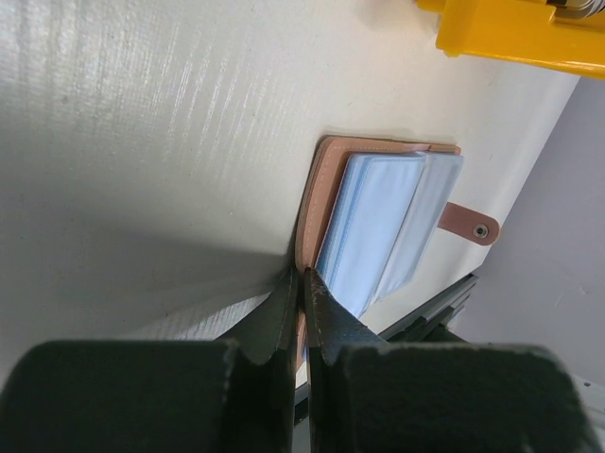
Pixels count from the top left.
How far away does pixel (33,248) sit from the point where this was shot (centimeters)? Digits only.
6
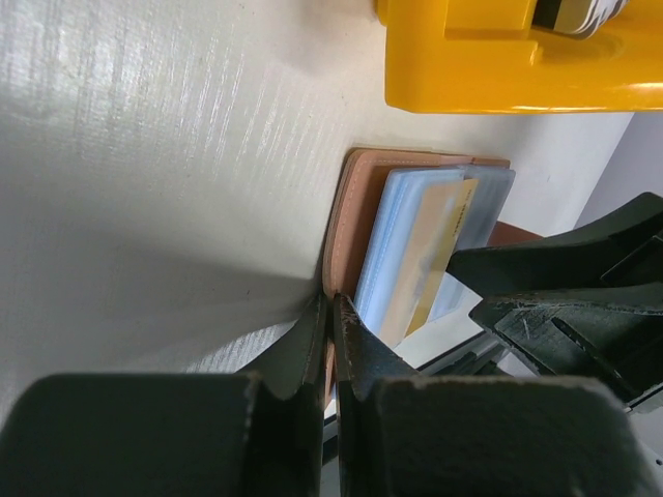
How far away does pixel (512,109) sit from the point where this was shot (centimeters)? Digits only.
8
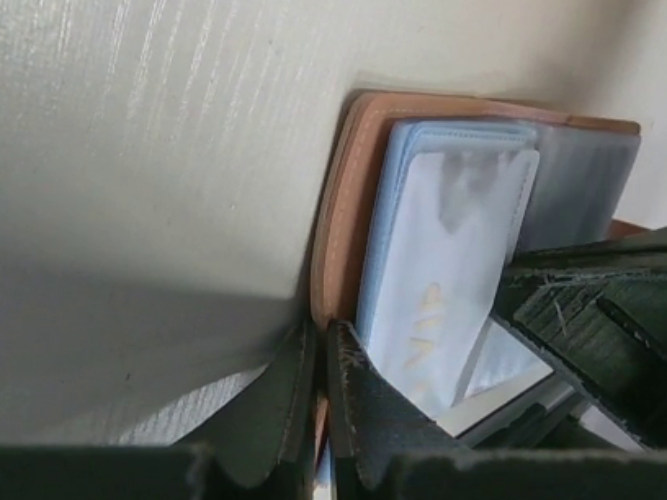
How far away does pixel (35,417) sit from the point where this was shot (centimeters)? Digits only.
10
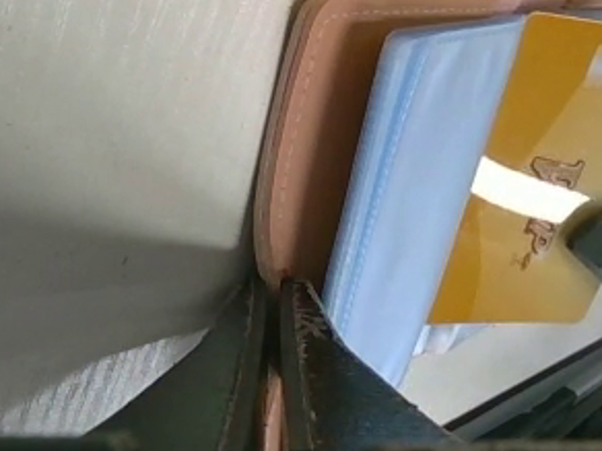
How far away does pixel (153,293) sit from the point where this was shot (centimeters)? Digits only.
13
